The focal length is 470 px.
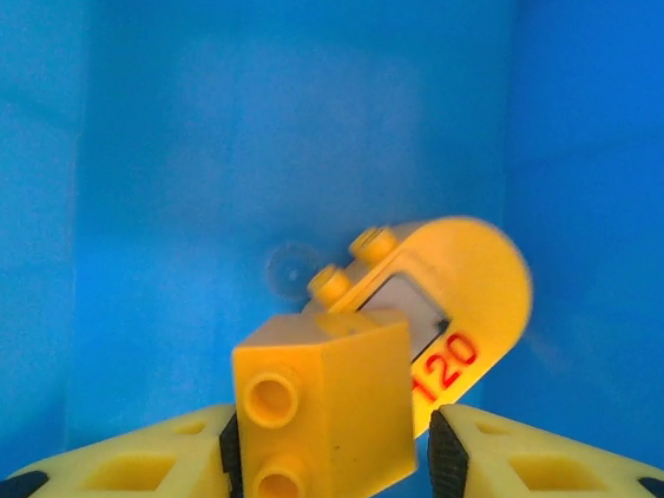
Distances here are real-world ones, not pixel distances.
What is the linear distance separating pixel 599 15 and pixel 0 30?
13.1 centimetres

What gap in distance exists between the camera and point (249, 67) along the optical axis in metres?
0.135

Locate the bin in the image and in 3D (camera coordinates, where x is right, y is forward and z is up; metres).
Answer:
(140, 148), at (-0.055, 0.133, 0.029)

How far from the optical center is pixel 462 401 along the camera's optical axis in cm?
14.4

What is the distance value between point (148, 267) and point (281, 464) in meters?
0.080

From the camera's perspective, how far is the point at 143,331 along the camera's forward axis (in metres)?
0.135

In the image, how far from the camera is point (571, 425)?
109mm

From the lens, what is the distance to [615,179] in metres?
0.100

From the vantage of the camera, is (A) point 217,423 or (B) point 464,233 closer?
(A) point 217,423

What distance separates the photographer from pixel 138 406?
0.444 ft

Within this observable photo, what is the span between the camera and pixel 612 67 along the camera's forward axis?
10.2cm

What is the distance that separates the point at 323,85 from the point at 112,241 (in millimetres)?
76

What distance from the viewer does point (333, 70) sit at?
13.8 centimetres

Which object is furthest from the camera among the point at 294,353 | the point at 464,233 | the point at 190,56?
the point at 190,56

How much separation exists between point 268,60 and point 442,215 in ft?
0.227

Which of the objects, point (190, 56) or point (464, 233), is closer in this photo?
point (464, 233)

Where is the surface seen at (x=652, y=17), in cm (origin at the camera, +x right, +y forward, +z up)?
(6.4, 9.1, 4.6)

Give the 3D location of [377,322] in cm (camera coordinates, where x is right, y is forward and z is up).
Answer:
(0.9, 9.3, -1.5)
